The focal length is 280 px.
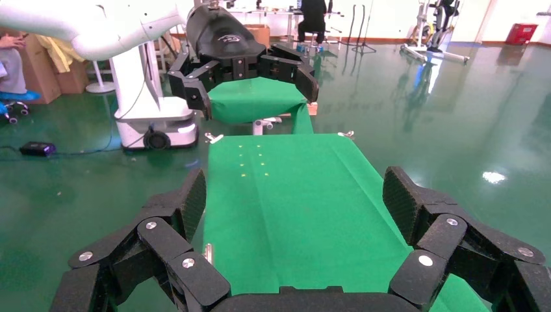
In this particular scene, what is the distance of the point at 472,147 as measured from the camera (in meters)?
2.299

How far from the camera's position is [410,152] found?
222.8 centimetres

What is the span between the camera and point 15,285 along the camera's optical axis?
3.958 feet

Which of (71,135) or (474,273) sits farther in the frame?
(71,135)

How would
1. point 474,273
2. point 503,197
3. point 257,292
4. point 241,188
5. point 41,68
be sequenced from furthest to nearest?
point 41,68 → point 503,197 → point 241,188 → point 257,292 → point 474,273

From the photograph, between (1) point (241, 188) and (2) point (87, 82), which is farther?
(2) point (87, 82)

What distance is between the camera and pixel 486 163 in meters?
2.104

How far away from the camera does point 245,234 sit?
71.5 cm

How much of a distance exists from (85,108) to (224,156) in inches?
95.99

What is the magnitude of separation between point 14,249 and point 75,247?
0.279 meters

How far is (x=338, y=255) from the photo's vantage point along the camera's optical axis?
0.669 meters

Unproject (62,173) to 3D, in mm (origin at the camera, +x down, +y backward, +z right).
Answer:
(97, -1859, -1422)

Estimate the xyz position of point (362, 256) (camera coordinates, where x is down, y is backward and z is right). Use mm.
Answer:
(230, -668, 200)

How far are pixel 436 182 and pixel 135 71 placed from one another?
2.149 metres

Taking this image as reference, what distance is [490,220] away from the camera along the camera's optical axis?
1.632 meters

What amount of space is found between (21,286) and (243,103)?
128.4cm

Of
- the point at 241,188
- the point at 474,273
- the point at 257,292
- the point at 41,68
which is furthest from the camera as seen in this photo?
the point at 41,68

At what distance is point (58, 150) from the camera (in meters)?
2.090

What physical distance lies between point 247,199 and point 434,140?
2128mm

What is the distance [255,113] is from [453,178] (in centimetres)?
145.8

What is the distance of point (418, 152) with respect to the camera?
7.309ft

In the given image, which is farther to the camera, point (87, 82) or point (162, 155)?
point (87, 82)

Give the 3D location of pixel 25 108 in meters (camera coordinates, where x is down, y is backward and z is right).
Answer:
(-0.457, -2.547, -2.290)
